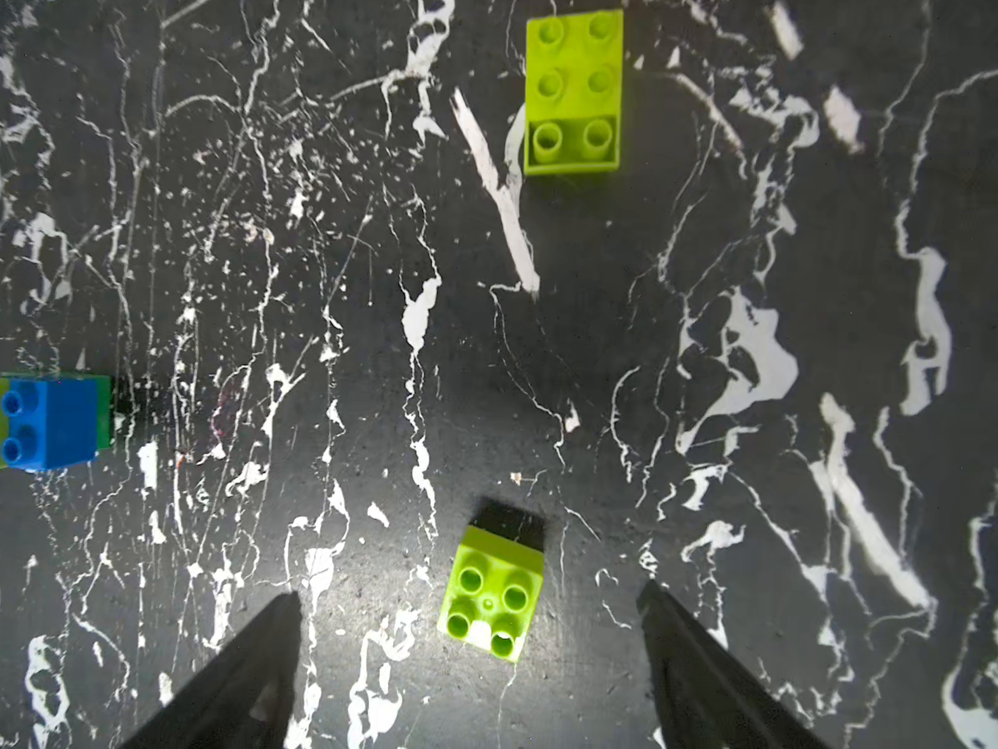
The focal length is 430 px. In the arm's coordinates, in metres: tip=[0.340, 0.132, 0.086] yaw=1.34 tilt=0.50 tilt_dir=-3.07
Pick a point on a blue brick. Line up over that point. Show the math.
Blue brick: at (49, 408)
Going straight down, the gripper lands at: (507, 511)
Offset right in the picture ≈ -0.170 m
Offset up in the picture ≈ 0.037 m
Picture right, in the arm's axes = (cos(yaw), sin(yaw)) = (cos(1.34), sin(1.34)) = (0.229, 0.973)
Picture up, in the arm's axes = (-sin(yaw), cos(yaw)) = (-0.973, 0.229)
Move = offset right × picture right + offset up × picture up = -0.170 × (0.229, 0.973) + 0.037 × (-0.973, 0.229) = (-0.075, -0.157) m
Target = tip + move = (0.340, 0.132) + (-0.075, -0.157) = (0.265, -0.025) m
Distance to move = √((-0.075)² + (-0.157)²) = 0.174 m
Lined up to begin with (within 0.02 m)? 0.174 ≥ 0.02, so no
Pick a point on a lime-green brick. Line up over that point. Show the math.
Lime-green brick: at (574, 45)
Going straight down, the gripper lands at: (507, 511)
Offset right in the picture ≈ 0.023 m
Offset up in the picture ≈ 0.153 m
Picture right, in the arm's axes = (cos(yaw), sin(yaw)) = (cos(1.34), sin(1.34)) = (0.229, 0.973)
Picture up, in the arm's axes = (-sin(yaw), cos(yaw)) = (-0.973, 0.229)
Move = offset right × picture right + offset up × picture up = 0.023 × (0.229, 0.973) + 0.153 × (-0.973, 0.229) = (-0.144, 0.057) m
Target = tip + move = (0.340, 0.132) + (-0.144, 0.057) = (0.196, 0.189) m
Distance to move = √((-0.144)² + 0.057²) = 0.155 m
Lined up to begin with (within 0.02 m)? 0.155 ≥ 0.02, so no
